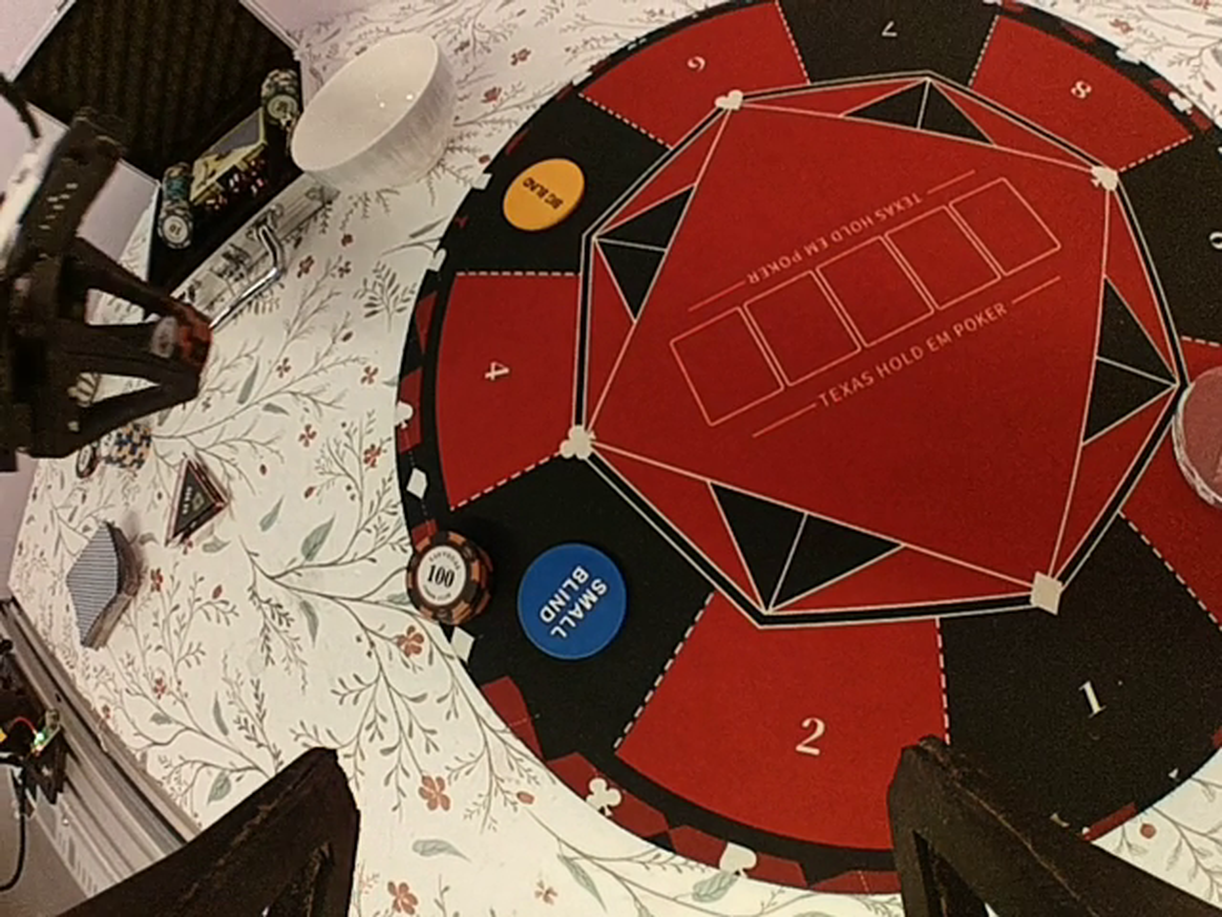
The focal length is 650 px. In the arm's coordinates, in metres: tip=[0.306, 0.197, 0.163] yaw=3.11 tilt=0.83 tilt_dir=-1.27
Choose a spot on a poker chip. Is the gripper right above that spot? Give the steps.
Poker chip: at (447, 572)
Going straight down, the gripper lands at: (760, 714)
Error right in the image ≈ -0.129 m
Error up in the image ≈ 0.062 m
Image right, in the arm's axes = (cos(yaw), sin(yaw)) = (cos(3.11), sin(3.11)) = (-1.000, 0.032)
Image up, in the arm's axes = (-sin(yaw), cos(yaw)) = (-0.032, -1.000)
Move = error right × image right + error up × image up = -0.129 × (-1.000, 0.032) + 0.062 × (-0.032, -1.000) = (0.127, -0.066) m
Goal = tip + move = (0.306, 0.197) + (0.127, -0.066) = (0.433, 0.131) m
Length of the move = √(0.127² + (-0.066)²) = 0.143 m
Lined up (within 0.02 m)? 0.143 ≥ 0.02, so no
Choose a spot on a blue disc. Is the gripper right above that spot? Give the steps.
Blue disc: at (569, 593)
Going straight down, the gripper lands at: (760, 714)
Error right in the image ≈ -0.077 m
Error up in the image ≈ 0.052 m
Image right, in the arm's axes = (cos(yaw), sin(yaw)) = (cos(3.11), sin(3.11)) = (-1.000, 0.032)
Image up, in the arm's axes = (-sin(yaw), cos(yaw)) = (-0.032, -1.000)
Move = error right × image right + error up × image up = -0.077 × (-1.000, 0.032) + 0.052 × (-0.032, -1.000) = (0.075, -0.054) m
Goal = tip + move = (0.306, 0.197) + (0.075, -0.054) = (0.381, 0.143) m
Length of the move = √(0.075² + (-0.054)²) = 0.092 m
Lined up (within 0.02 m)? 0.092 ≥ 0.02, so no
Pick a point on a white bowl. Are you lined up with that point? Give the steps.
White bowl: at (379, 144)
Going straight down, the gripper lands at: (760, 714)
Error right in the image ≈ -0.170 m
Error up in the image ≈ 0.292 m
Image right, in the arm's axes = (cos(yaw), sin(yaw)) = (cos(3.11), sin(3.11)) = (-1.000, 0.032)
Image up, in the arm's axes = (-sin(yaw), cos(yaw)) = (-0.032, -1.000)
Move = error right × image right + error up × image up = -0.170 × (-1.000, 0.032) + 0.292 × (-0.032, -1.000) = (0.161, -0.297) m
Goal = tip + move = (0.306, 0.197) + (0.161, -0.297) = (0.467, -0.100) m
Length of the move = √(0.161² + (-0.297)²) = 0.338 m
Lined up (within 0.02 m)? 0.338 ≥ 0.02, so no
